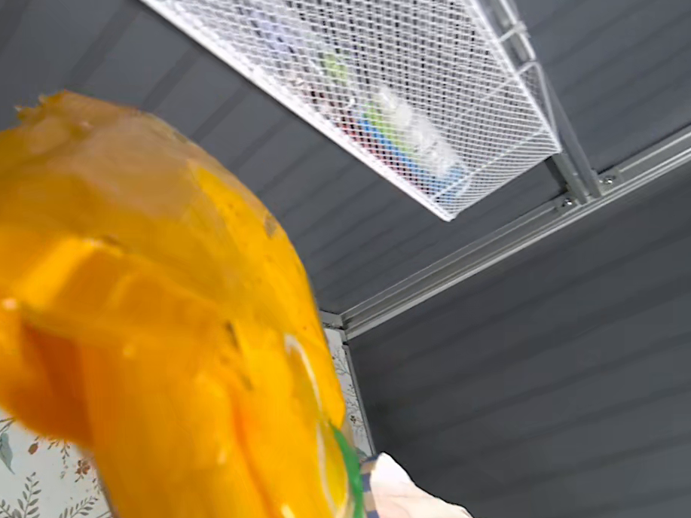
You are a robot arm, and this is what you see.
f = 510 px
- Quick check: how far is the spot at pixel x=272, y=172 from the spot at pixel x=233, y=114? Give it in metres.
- Approximately 0.10 metres.
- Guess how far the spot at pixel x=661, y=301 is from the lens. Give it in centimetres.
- Approximately 73 centimetres.
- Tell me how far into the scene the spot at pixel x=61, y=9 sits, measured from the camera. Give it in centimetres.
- Approximately 35 centimetres.
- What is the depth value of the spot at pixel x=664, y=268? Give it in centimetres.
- Approximately 74 centimetres.
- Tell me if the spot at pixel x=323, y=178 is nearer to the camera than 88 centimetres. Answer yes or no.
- Yes.
